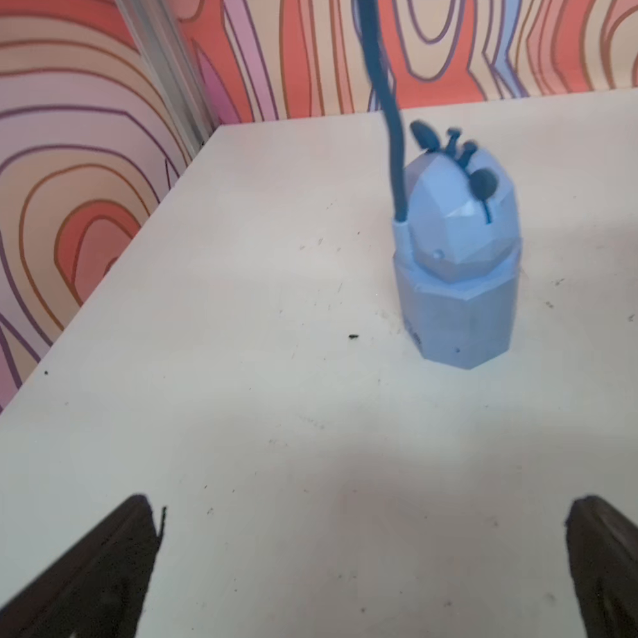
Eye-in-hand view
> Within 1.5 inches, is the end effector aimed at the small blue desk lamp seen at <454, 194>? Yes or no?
no
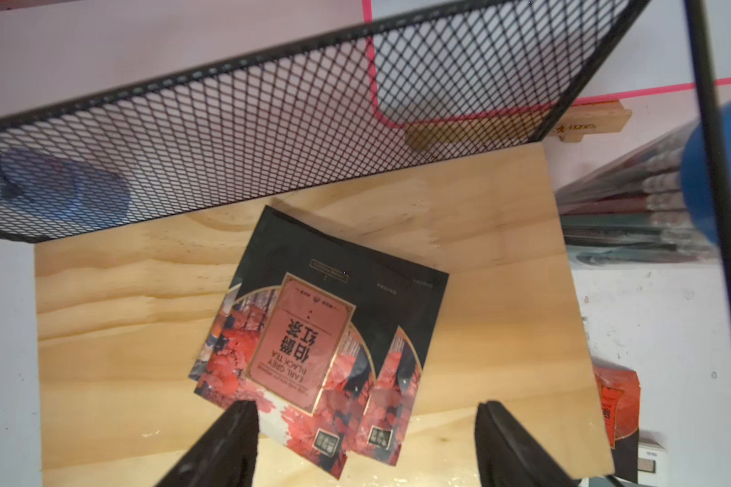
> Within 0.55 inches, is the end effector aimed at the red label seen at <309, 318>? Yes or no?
no
